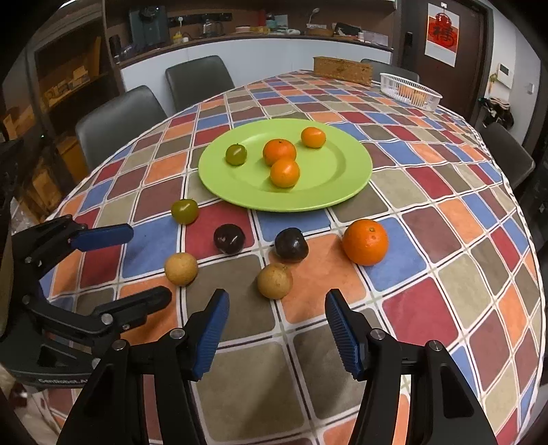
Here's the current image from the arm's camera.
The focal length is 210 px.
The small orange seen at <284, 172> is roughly 31 mm across.
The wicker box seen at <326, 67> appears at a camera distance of 668 mm.
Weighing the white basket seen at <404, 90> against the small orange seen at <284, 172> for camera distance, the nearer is the small orange.
